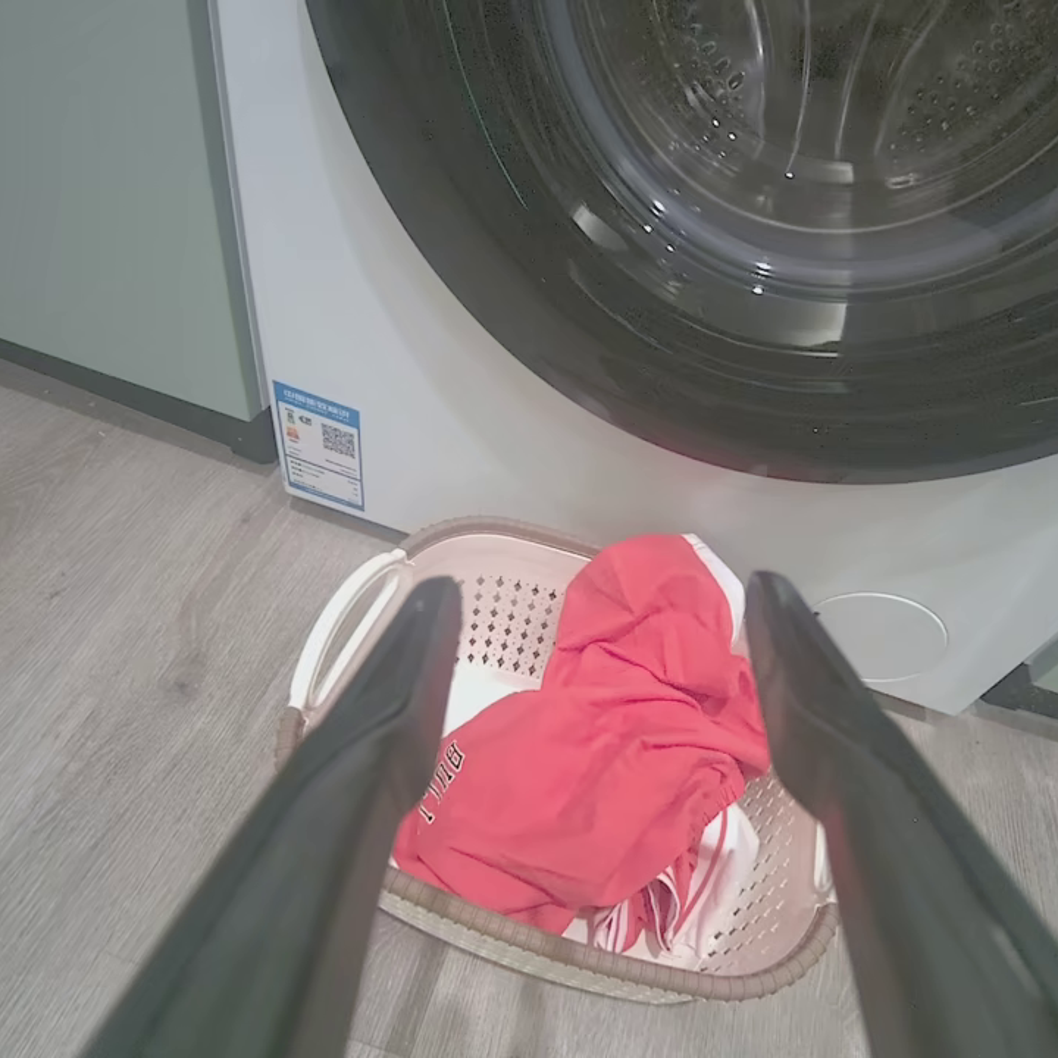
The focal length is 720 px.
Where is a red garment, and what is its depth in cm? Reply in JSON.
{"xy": [589, 773], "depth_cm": 42.5}
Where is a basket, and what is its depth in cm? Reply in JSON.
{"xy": [512, 563], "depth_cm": 50.9}
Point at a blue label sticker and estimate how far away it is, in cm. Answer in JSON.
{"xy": [322, 453], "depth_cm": 58.2}
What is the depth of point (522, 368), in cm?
47.5
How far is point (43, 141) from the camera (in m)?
0.453
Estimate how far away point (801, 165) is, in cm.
38.8
